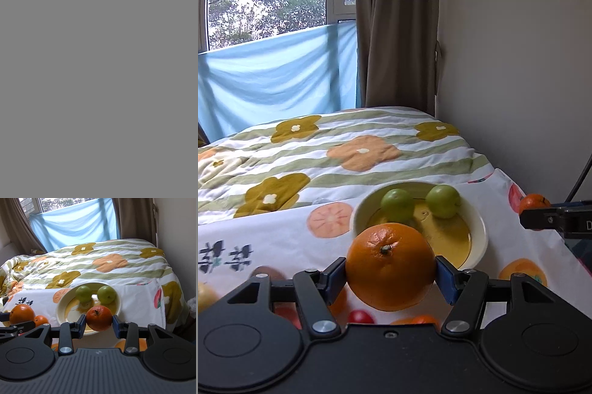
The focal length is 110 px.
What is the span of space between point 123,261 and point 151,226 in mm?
764

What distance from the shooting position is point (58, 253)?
1274mm

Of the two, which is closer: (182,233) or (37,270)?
(182,233)

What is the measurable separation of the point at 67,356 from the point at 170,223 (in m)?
1.199

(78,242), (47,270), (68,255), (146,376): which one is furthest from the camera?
(78,242)

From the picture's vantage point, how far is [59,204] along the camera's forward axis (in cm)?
114.3

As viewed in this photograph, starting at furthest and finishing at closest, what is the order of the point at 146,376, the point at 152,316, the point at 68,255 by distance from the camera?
the point at 68,255 > the point at 152,316 > the point at 146,376

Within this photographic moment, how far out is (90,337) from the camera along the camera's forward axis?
29.0 centimetres

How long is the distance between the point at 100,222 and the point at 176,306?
1.428m

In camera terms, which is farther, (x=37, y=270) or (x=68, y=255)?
(x=68, y=255)

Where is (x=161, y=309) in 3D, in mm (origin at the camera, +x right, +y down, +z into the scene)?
(165, 37, 259)

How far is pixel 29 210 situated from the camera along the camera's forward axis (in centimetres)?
113.8

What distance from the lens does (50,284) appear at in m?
0.873

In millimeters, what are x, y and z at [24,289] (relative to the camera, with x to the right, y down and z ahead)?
(-706, -51, 910)

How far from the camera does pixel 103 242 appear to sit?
1179 mm

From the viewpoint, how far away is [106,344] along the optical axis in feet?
0.882

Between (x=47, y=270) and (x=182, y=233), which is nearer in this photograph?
(x=182, y=233)

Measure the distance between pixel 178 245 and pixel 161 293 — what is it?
31.07 inches

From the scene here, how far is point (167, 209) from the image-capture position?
2.200ft

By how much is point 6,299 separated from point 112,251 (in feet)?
3.813

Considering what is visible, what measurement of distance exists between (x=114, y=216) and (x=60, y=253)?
0.909 m

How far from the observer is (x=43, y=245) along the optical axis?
5.292ft

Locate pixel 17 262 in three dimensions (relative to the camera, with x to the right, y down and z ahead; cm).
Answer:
(-110.1, -44.5, 119.2)
